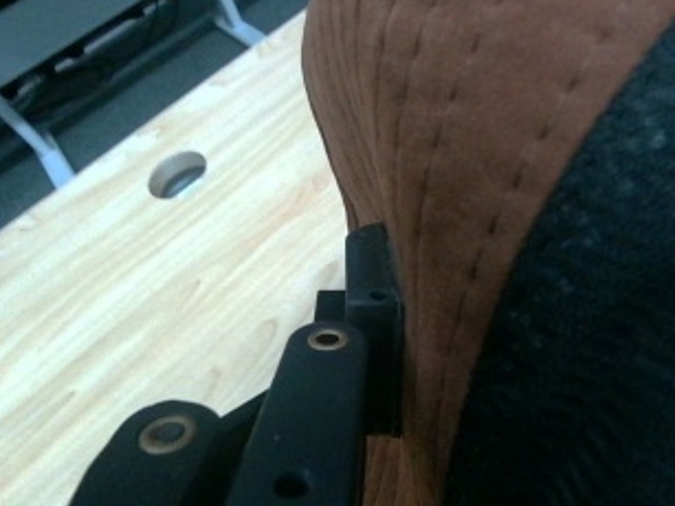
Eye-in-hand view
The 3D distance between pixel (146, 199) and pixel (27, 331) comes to 12.4 centimetres.
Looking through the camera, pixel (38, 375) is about 31.1 centimetres away.
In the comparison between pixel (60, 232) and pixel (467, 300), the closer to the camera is pixel (467, 300).
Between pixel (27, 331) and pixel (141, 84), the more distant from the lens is pixel (141, 84).
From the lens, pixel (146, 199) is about 38.0 centimetres away.
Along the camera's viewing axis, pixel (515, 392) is 6.0 centimetres out.
